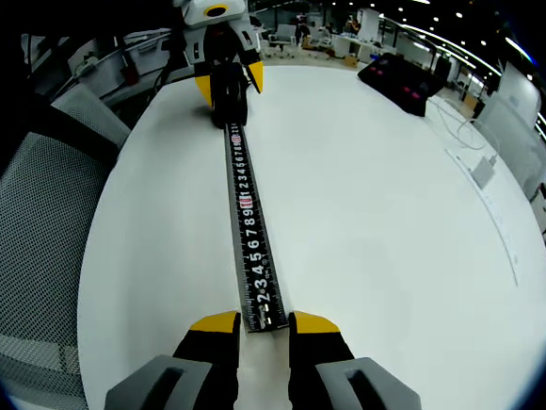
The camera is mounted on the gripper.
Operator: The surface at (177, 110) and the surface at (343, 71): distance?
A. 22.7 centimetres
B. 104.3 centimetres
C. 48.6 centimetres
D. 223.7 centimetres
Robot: C
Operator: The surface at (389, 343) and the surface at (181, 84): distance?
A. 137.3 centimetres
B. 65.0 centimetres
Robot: B
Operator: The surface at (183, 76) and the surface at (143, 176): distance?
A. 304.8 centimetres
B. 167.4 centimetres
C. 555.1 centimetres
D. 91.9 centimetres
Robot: D
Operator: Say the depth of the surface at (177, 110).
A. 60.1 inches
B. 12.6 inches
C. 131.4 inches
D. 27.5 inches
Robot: B
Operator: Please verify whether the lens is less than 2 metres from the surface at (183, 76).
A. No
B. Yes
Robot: B
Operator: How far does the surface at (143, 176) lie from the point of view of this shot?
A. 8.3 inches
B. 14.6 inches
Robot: A
